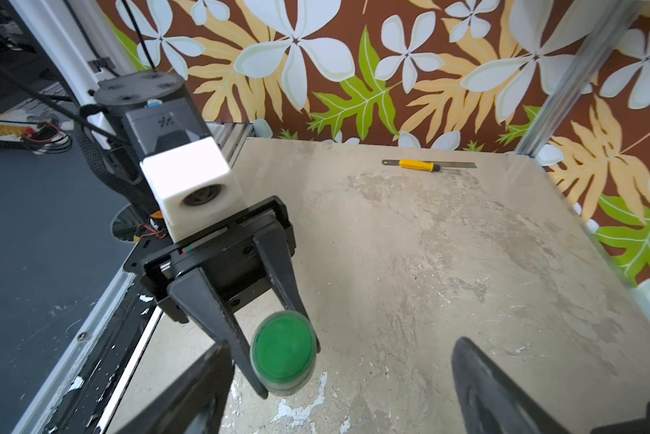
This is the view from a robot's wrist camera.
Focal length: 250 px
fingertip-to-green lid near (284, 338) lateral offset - 3 cm to the left
